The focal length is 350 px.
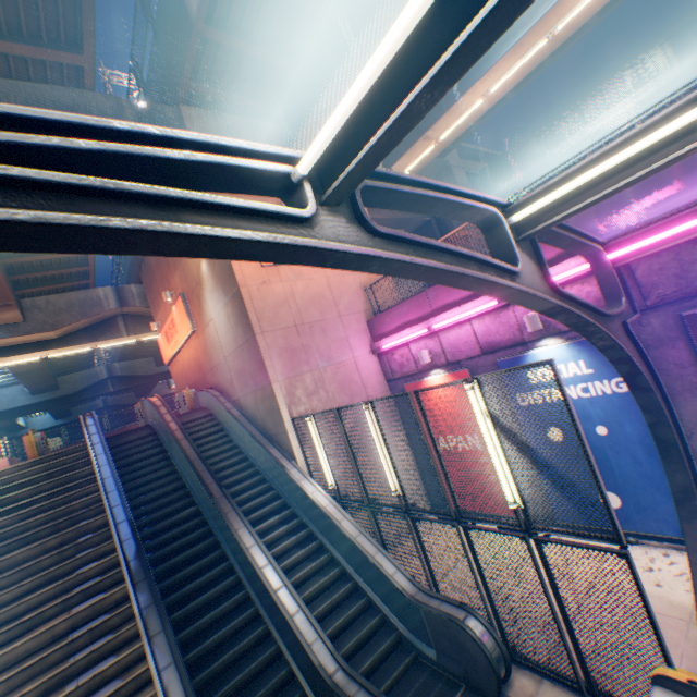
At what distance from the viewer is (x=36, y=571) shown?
7.35 metres

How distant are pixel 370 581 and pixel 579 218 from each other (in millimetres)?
8744

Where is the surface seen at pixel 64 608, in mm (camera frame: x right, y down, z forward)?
(-5479, 5016, 6730)

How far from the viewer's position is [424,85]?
1.76 m

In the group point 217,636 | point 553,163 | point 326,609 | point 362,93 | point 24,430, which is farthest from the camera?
point 24,430

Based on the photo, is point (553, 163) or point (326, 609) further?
point (553, 163)

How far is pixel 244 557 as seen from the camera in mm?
7258

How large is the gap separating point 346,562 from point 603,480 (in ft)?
19.9

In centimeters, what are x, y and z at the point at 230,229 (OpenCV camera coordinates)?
(-69, -70, 204)

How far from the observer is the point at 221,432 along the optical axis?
40.8 ft

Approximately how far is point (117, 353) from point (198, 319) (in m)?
32.3

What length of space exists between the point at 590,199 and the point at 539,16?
38.4ft

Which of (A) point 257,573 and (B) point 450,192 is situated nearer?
(B) point 450,192

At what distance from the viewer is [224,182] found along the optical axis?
2.29 m

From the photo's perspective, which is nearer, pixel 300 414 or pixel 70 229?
pixel 70 229

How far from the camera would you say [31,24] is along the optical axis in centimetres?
816

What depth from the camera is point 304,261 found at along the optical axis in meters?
2.56

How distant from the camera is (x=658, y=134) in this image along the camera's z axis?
3.04 m

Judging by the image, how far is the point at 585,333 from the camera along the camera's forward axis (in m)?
5.18

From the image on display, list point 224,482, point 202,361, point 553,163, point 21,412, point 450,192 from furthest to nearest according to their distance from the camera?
1. point 21,412
2. point 553,163
3. point 202,361
4. point 224,482
5. point 450,192

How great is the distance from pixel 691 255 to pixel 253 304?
32.2ft

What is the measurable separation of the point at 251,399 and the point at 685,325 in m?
10.9

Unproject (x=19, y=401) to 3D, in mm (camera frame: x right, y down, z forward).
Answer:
(-31904, 5115, 33750)
